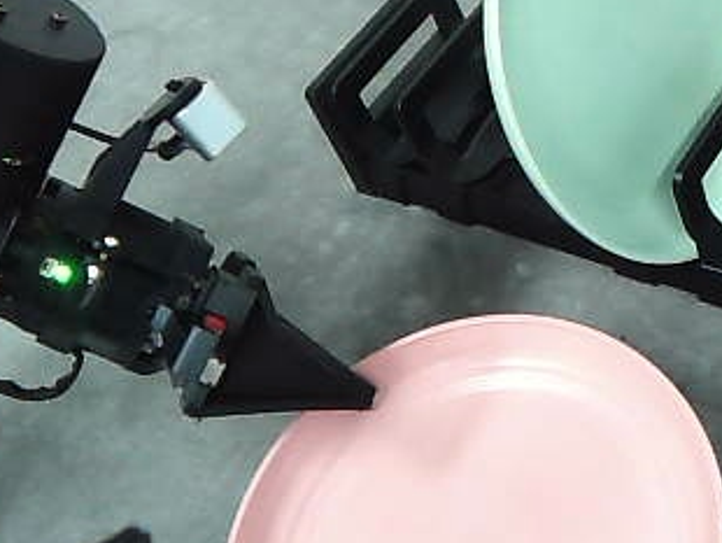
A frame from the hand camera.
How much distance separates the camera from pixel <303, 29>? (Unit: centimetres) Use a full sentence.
Looking through the camera, pixel <303, 29> is about 78.4cm away.
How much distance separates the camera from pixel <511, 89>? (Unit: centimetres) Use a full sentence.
Looking through the camera, pixel <511, 89> is about 41.7cm away.
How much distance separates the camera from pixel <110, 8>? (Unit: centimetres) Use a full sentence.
Looking through the camera, pixel <110, 8> is about 92.1cm away.
